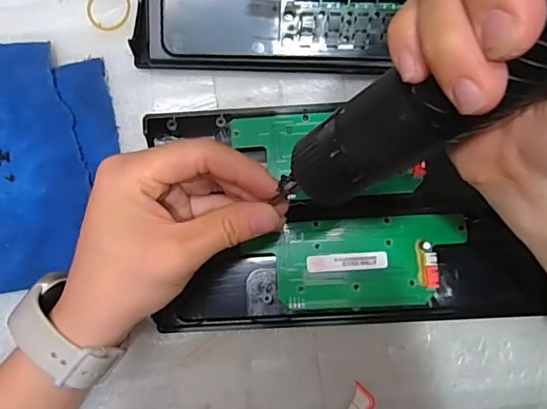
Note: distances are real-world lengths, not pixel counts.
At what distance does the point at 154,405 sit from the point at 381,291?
15.8 cm

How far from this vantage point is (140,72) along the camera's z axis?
330 millimetres

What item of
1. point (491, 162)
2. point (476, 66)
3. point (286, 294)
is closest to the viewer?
point (476, 66)

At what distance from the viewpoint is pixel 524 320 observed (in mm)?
313

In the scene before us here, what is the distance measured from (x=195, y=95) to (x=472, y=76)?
22.2cm

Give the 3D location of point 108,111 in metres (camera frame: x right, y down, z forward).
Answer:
(-0.109, -0.062, 0.324)

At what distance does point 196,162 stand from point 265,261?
108 mm

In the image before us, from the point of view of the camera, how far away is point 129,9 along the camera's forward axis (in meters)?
0.33

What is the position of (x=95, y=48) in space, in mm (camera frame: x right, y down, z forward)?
(-120, -106, 331)

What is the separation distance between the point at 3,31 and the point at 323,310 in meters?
0.28

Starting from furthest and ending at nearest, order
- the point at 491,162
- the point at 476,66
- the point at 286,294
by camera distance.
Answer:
the point at 286,294 → the point at 491,162 → the point at 476,66

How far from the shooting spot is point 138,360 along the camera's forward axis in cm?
30.8

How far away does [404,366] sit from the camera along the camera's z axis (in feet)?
1.03

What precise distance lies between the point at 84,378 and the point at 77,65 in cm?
19.8

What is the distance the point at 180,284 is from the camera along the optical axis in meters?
0.24

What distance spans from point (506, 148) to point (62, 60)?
28.4 centimetres

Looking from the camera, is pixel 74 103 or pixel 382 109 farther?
pixel 74 103

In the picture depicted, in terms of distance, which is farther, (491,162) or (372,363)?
(372,363)

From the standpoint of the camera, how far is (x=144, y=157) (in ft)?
0.74

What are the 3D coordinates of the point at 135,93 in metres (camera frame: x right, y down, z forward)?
(-0.092, -0.074, 0.327)

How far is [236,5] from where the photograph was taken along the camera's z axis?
30.2 cm

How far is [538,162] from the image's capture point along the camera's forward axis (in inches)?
6.25

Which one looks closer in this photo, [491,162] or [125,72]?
[491,162]
